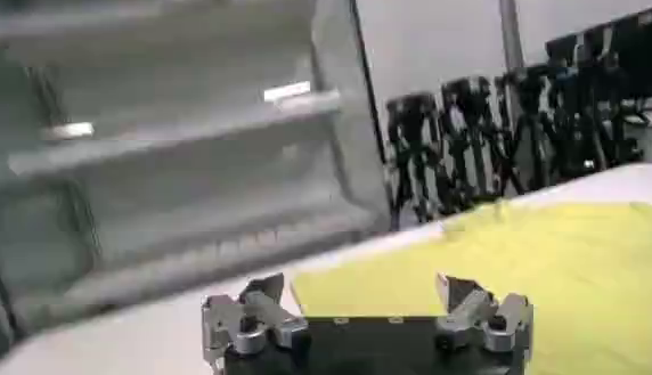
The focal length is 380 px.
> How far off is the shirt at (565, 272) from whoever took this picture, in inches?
16.1 in
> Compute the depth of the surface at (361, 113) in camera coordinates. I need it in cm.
108.4 cm
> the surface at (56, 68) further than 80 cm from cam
yes
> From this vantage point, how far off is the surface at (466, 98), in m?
1.376 m
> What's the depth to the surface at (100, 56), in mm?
1247 mm
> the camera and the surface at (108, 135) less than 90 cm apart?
no
